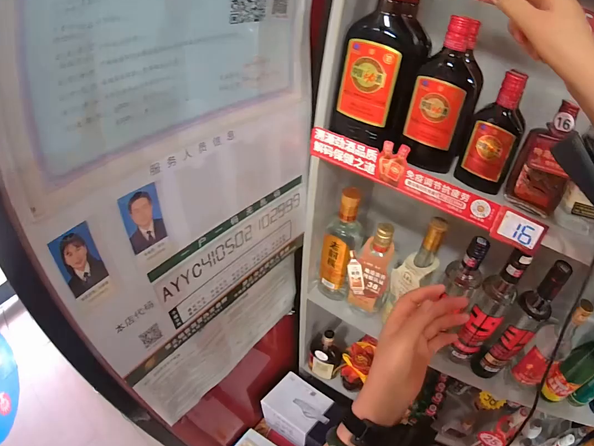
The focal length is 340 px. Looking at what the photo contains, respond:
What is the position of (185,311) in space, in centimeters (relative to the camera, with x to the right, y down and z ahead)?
(-15.5, 11.9, 43.1)

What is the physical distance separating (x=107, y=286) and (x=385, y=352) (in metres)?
0.30

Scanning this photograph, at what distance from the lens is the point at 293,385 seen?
891 millimetres

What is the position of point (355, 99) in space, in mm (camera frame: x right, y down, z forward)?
(72, -158, 413)

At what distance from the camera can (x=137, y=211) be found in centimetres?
31.9

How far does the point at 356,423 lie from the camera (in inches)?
12.81

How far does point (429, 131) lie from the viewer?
39.1 centimetres

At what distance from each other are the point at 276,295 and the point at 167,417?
35.9 cm

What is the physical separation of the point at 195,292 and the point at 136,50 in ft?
0.98

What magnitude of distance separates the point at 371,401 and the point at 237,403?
2.704ft

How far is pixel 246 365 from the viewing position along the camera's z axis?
99.7 cm

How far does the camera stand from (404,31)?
360 millimetres

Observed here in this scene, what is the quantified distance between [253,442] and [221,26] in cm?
104.6

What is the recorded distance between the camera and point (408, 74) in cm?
37.5

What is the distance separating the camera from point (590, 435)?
528mm

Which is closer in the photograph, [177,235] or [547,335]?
[177,235]

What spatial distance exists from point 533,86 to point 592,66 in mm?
406

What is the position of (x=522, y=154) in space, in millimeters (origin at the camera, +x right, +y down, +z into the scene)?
(270, -80, 341)

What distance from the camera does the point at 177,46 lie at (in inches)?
10.78
